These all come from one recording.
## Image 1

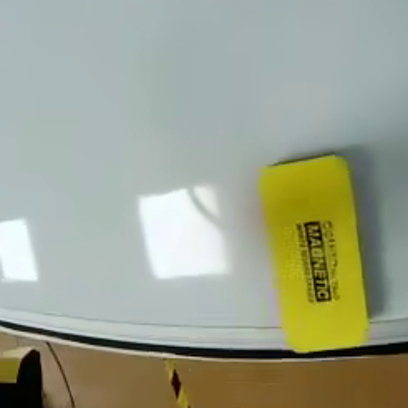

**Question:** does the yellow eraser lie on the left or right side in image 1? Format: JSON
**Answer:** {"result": "right"}

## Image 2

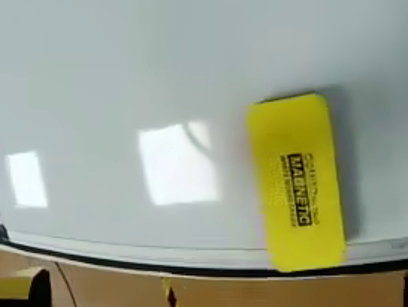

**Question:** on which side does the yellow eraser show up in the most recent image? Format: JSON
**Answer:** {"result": "right"}

